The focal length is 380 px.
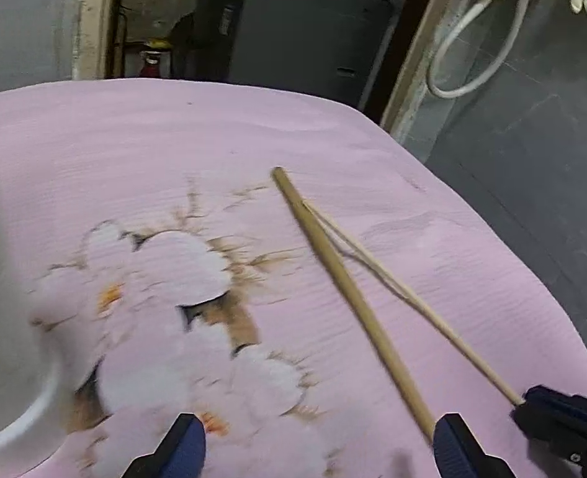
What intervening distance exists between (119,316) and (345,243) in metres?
0.130

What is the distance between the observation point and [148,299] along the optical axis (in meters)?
0.157

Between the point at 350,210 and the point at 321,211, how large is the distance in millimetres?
21

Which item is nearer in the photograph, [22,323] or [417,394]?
[22,323]

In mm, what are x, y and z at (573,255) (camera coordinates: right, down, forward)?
(549, 2, 608)

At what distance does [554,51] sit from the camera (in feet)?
1.969

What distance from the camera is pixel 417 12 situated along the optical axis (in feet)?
2.566

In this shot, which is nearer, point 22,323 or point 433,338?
point 22,323

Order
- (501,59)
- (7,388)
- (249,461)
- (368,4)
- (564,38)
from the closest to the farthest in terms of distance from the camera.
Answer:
(7,388) → (249,461) → (564,38) → (501,59) → (368,4)

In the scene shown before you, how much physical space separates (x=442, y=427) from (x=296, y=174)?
204 millimetres

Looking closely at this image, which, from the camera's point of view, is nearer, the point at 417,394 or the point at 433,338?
the point at 417,394

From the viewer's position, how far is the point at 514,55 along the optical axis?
69.6cm

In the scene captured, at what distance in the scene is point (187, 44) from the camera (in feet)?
4.556

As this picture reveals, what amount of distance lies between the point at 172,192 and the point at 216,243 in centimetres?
5.0

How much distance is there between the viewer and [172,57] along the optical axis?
1492mm

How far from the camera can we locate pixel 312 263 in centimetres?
20.3

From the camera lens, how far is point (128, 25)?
1.479 metres

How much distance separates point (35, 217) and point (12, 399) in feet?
0.422

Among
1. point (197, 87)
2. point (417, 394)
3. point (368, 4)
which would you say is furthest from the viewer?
point (368, 4)

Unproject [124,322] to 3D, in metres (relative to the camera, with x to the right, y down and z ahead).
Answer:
(-0.071, 0.032, 0.146)

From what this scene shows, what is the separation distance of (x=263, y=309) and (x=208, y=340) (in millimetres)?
32

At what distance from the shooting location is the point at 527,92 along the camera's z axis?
0.683 m

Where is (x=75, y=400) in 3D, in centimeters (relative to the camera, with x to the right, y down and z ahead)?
(-8.3, 5.5, 11.5)
